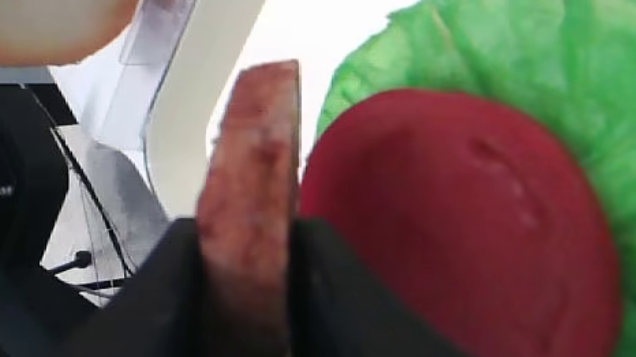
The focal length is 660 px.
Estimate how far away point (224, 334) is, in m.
0.096
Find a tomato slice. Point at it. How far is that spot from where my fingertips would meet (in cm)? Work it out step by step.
Where the fingertips would meet: pixel (248, 261), depth ≈ 12.2 cm
Tomato slice: pixel (460, 200), depth ≈ 15.1 cm
Ahead = object depth - fingertip depth = 15.1 - 12.2 = 2.9 cm
Right of the fingertips ≈ 4.8 cm
Down from the fingertips ≈ -0.8 cm
Distance = sqrt(ahead^2 + right^2 + down^2) = sqrt(2.9^2 + 4.8^2 + (-0.8)^2) = 5.7 cm
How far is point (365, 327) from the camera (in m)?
0.081
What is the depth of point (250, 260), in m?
0.096
